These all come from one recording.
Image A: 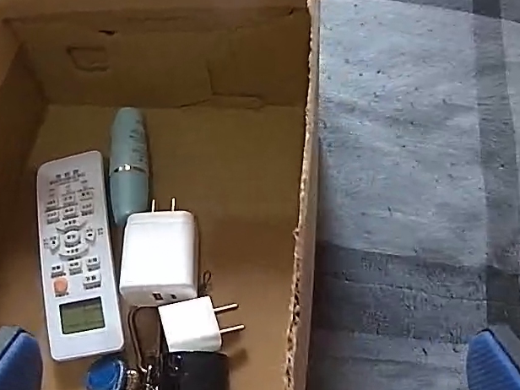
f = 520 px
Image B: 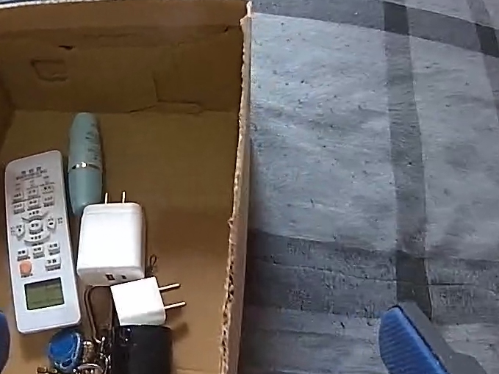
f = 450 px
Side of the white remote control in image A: left.
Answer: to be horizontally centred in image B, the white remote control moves right.
